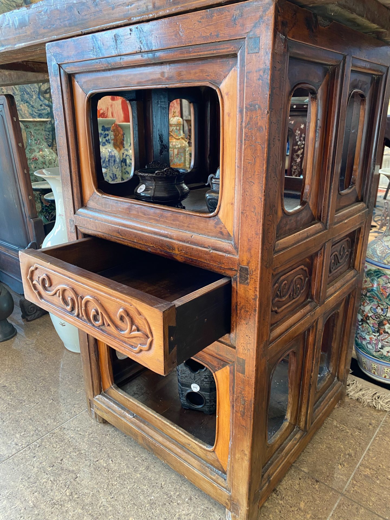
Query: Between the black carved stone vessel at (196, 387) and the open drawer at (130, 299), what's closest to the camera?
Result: open drawer
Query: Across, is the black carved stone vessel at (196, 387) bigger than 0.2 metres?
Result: no
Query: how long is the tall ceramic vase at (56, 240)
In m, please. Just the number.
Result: 0.57
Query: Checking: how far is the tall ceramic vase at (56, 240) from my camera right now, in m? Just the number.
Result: 1.75
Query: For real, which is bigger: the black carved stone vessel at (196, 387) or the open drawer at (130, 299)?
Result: open drawer
